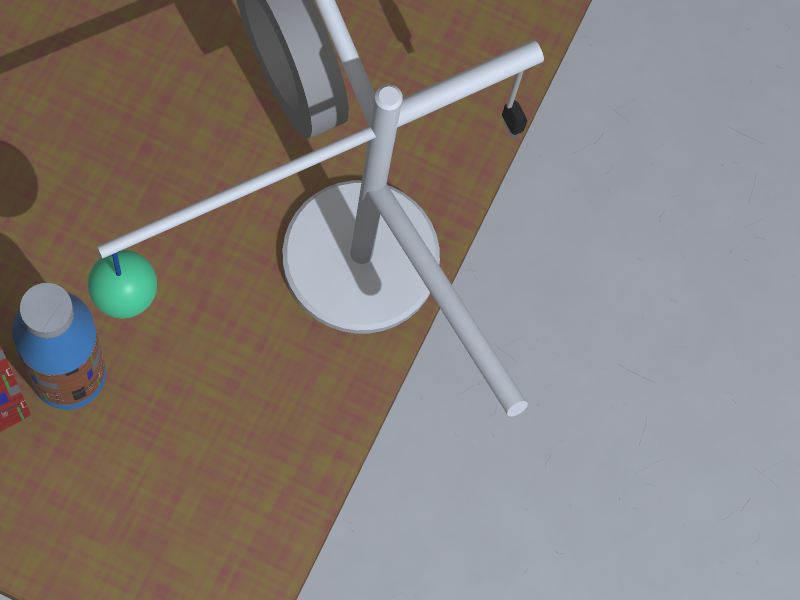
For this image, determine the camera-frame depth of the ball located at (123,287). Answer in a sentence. The ball located at (123,287) sits about 1.16 meters away.
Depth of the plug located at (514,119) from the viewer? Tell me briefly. 1.22 meters, roughly.
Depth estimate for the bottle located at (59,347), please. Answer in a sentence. That's 1.22 meters.
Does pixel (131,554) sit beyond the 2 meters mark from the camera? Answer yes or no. No
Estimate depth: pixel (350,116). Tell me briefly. Depth: 1.40 meters.
